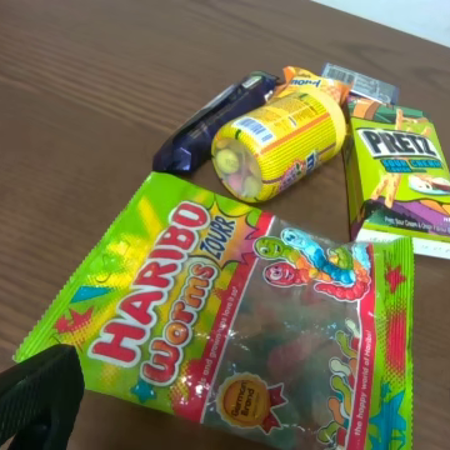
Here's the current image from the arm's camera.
How far is it, along the gripper's heading, from the fingertips to the packet at pixel (231, 319), in millimeters? Digits only.
Answer: 95
Find the left/right offset of the packet at pixel (231, 319) relative to the tips of the gripper. (in millimeters)
Answer: 16 to the left
